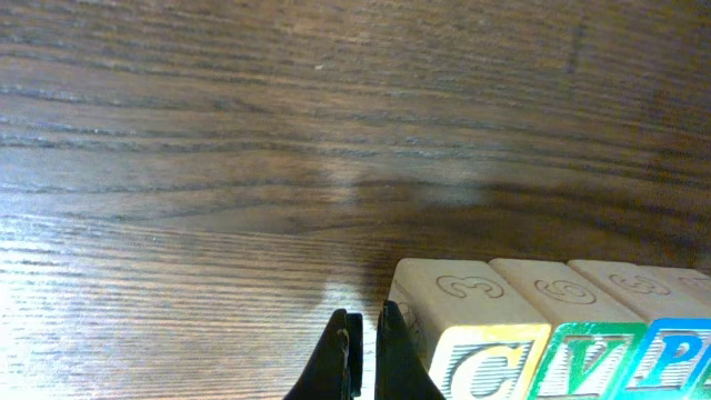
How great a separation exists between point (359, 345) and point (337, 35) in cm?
6.7

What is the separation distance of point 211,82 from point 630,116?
4.56 inches

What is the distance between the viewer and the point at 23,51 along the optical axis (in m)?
0.070

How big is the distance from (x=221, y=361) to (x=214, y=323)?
1.3 centimetres

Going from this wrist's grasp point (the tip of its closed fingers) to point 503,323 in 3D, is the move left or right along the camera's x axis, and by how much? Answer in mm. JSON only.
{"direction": "right", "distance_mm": 34}

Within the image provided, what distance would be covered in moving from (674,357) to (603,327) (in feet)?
0.098

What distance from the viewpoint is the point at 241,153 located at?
0.086m

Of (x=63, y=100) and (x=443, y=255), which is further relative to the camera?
(x=443, y=255)

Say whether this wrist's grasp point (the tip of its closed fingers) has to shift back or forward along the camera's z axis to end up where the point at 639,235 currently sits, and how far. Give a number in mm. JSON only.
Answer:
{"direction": "forward", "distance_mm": 27}

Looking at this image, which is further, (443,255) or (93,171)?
(443,255)

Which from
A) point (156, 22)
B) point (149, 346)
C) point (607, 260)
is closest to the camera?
point (156, 22)

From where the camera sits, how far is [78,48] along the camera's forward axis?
7.2 centimetres

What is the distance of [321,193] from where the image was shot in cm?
9.3

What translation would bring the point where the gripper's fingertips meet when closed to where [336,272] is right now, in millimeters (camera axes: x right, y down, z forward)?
(-5, -13, 7)

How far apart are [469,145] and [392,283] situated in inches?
1.75

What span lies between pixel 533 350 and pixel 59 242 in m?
0.114

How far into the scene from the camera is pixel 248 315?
0.330ft

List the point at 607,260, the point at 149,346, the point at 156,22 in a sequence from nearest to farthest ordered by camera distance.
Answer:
1. the point at 156,22
2. the point at 149,346
3. the point at 607,260

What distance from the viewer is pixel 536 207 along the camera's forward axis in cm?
10.9

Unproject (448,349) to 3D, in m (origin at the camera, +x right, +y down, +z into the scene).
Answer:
(0.021, 0.033, 0.080)

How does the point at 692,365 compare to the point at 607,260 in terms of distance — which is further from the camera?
the point at 607,260

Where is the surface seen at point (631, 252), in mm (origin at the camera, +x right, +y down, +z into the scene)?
(96, 18, 124)

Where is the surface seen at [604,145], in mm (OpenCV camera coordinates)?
(75, -17, 107)

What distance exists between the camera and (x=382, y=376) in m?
0.062

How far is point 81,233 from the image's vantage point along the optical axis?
84mm

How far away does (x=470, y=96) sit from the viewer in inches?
3.65

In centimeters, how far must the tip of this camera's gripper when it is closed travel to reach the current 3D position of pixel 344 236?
2.4
